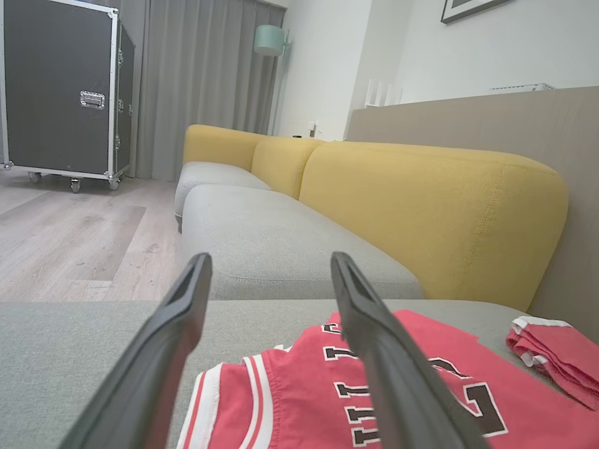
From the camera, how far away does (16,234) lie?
128.3cm

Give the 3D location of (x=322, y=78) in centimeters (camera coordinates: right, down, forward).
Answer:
(16.8, -109.3, 234.9)

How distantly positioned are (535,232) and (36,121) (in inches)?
108.38

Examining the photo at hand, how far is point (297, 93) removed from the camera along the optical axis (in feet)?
9.22

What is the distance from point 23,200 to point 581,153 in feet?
8.68

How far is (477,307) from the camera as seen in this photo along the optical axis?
2.053 ft

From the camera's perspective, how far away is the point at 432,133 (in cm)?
133.9

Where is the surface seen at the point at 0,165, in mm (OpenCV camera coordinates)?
(-2755, -558, 2518)

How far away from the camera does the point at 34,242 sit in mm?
1239

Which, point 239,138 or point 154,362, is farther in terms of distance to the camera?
point 239,138

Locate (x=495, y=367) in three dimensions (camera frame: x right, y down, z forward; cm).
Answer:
(20.5, 15.1, 32.7)

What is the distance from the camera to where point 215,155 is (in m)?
2.69

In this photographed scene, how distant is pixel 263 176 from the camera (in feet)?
7.72

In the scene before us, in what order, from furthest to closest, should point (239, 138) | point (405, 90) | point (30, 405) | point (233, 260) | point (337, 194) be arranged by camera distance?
point (239, 138) > point (405, 90) > point (337, 194) > point (233, 260) > point (30, 405)

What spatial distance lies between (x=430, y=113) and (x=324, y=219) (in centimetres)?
65.3

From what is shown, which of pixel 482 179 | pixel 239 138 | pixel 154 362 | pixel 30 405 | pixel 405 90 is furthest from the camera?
pixel 239 138

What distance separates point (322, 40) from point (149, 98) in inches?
73.72

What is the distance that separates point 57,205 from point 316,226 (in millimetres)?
1787

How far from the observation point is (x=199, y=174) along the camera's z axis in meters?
1.87

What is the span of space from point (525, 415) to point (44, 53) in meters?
2.79

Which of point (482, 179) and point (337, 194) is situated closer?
point (482, 179)

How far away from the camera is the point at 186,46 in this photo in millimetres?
3116

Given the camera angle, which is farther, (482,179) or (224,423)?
(482,179)
